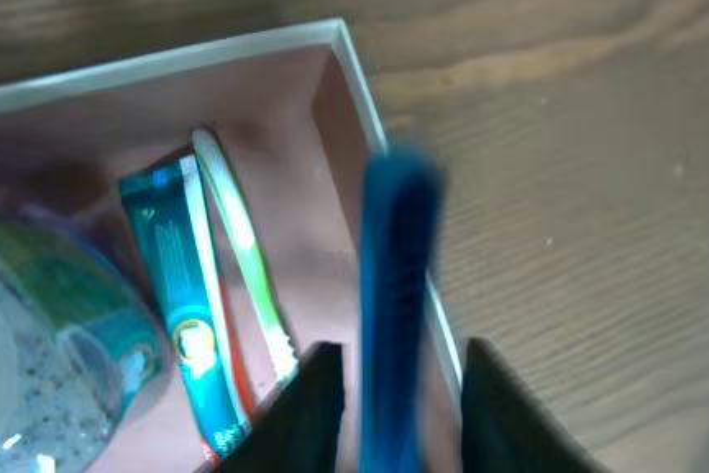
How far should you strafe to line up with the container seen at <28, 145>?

Left: 0.111 m.

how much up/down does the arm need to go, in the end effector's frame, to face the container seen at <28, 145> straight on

Up: 0.009 m.

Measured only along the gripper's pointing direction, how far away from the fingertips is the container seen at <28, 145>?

0.081 m.

